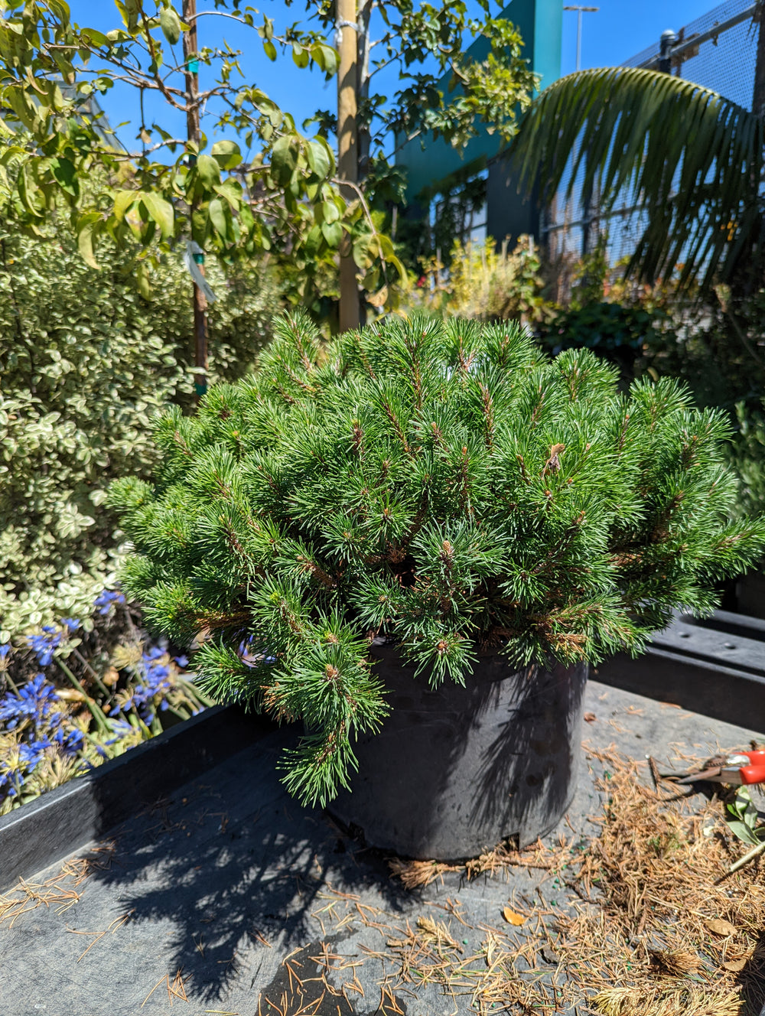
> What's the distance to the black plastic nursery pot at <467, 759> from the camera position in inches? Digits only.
26.8
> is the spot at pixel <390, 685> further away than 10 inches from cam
yep
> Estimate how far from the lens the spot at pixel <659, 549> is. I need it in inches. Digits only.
25.6
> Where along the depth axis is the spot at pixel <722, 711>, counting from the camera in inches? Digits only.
34.9
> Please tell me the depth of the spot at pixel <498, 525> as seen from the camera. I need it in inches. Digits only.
23.4
